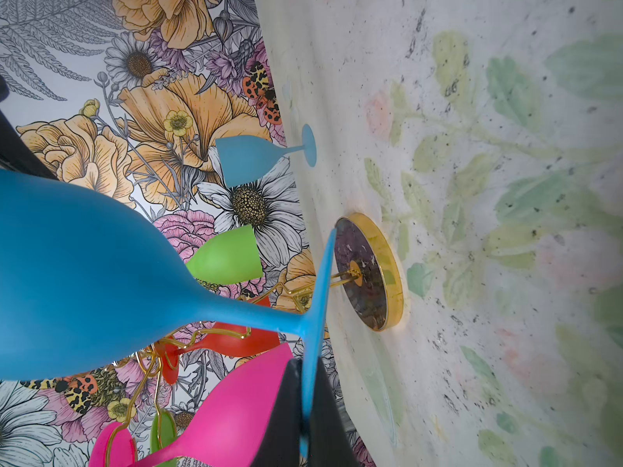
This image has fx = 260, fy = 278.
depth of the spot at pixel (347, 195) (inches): 15
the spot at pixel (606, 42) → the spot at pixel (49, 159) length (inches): 33
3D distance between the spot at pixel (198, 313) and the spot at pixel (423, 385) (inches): 12
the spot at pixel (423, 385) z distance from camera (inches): 13
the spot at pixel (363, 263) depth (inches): 14
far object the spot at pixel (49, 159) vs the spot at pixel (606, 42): spot at pixel (49, 159)
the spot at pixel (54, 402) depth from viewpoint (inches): 24
